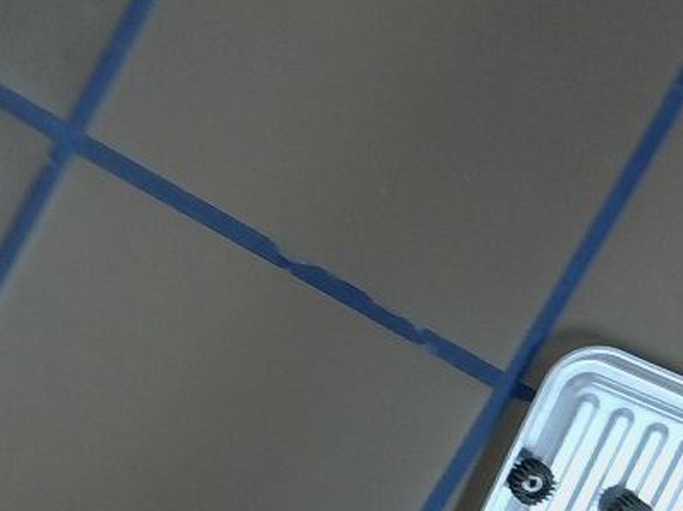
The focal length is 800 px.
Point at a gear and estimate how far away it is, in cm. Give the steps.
Pixel: (531, 480)
Edges: (514, 464), (546, 496)
Size in pixels = √((546 − 514)² + (496 − 464)²) = 45 px
Real size ≈ 2.3 cm
Depth = focal length × real size / size in pixels = 800 × 2.3 / 45 = 40.9 cm
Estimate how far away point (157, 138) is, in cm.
36.8
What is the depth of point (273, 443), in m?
0.393
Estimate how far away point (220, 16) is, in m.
0.361
